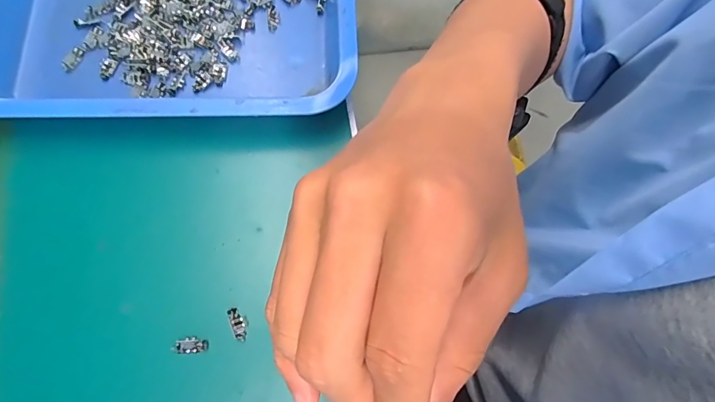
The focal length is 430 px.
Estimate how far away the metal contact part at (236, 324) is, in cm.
34.0
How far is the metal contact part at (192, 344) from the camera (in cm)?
33.4
